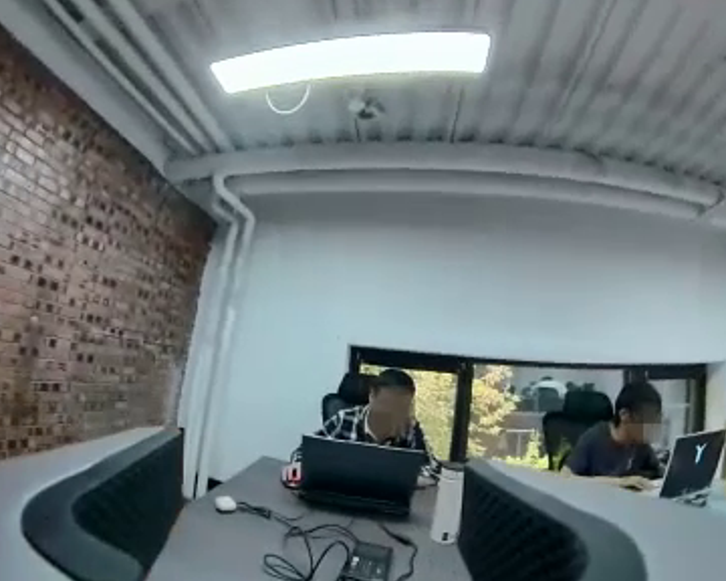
Judging from the image, how far is the surface at (289, 154) from the surface at (150, 31), in centimetres? about 106 centimetres
From the camera, how far is the surface at (448, 214), in centimetres? about 243 centimetres
is the surface at (150, 31) more distant from the lens than the surface at (440, 214) nope
What depth would a depth sensor at the camera report for the surface at (384, 132), in centimetres? about 220 centimetres
Give me the depth of the surface at (289, 154). I need it in centimetres. about 182 centimetres
So is the surface at (593, 307) further from the camera than 100 centimetres, would you say? yep
Depth to the surface at (73, 224), please. I need it in centimetres. about 116 centimetres
